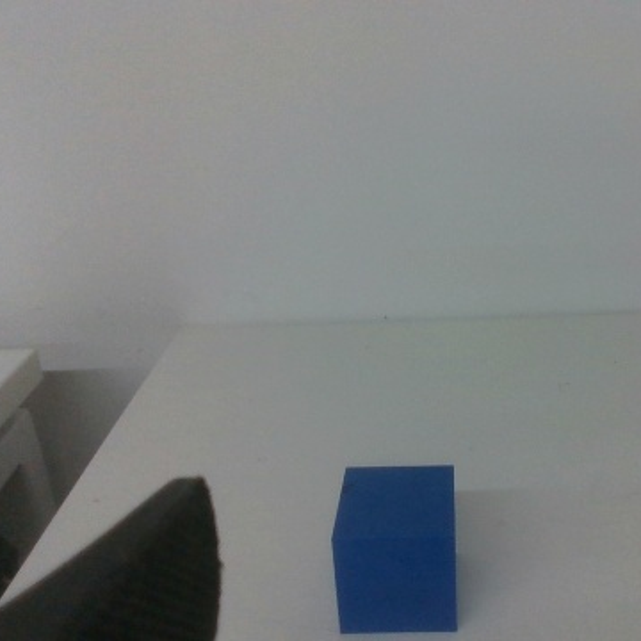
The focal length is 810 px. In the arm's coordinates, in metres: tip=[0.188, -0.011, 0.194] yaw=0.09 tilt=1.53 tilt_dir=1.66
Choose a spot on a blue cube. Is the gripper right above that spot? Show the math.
Blue cube: at (399, 547)
Going straight down, the gripper lands: below the picture
Gap right in the picture ≈ -0.023 m
Gap up in the picture ≈ 0.161 m
Picture right, in the arm's axes = (cos(yaw), sin(yaw)) = (cos(0.09), sin(0.09)) = (0.996, 0.090)
Picture up, in the arm's axes = (-sin(yaw), cos(yaw)) = (-0.090, 0.996)
Move = gap right × picture right + gap up × picture up = -0.023 × (0.996, 0.090) + 0.161 × (-0.090, 0.996) = (-0.037, 0.158) m
New position = tip + move = (0.188, -0.011) + (-0.037, 0.158) = (0.151, 0.147) m
Distance to move = √((-0.037)² + 0.158²) = 0.162 m
Lined up (within 0.02 m)? 0.162 ≥ 0.02, so no
